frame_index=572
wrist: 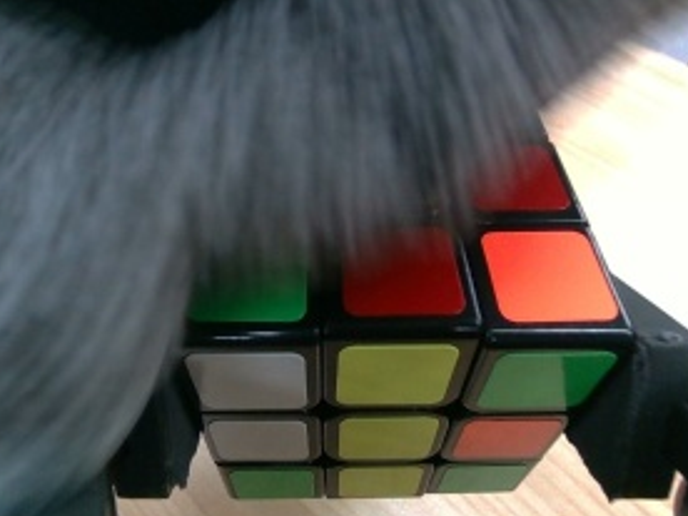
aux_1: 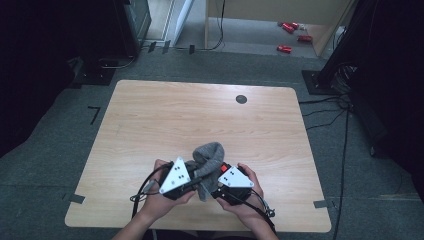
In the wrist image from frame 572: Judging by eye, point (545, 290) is 7.4 cm from the camera.
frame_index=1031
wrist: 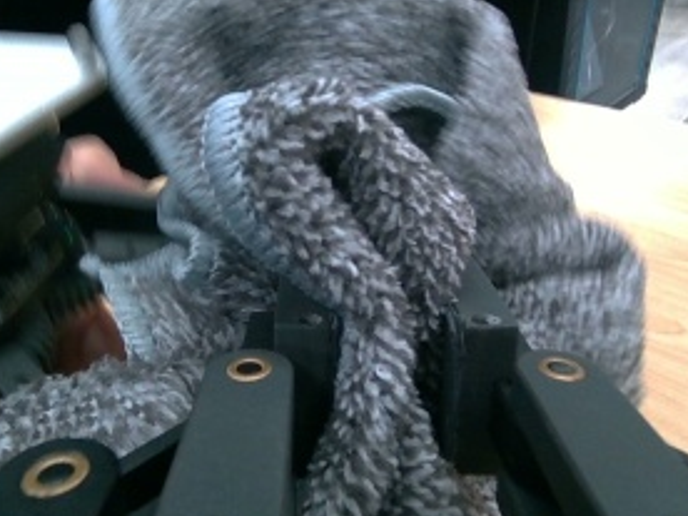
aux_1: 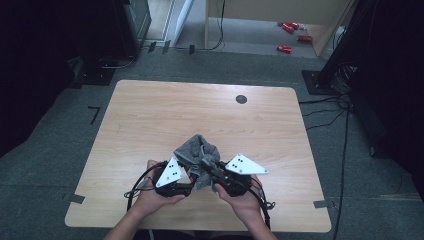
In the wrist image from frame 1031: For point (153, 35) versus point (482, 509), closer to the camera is point (482, 509).
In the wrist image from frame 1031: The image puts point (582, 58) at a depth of 153.7 cm.
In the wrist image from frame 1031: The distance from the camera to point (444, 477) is 7.9 cm.
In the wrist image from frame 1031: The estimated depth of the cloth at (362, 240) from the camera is 8.0 cm.
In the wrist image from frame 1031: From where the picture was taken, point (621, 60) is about 170.6 cm away.
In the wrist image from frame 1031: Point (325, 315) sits 7.8 cm from the camera.
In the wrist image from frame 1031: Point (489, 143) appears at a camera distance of 12.8 cm.
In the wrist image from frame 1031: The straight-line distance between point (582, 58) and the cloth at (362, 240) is 169.9 cm.
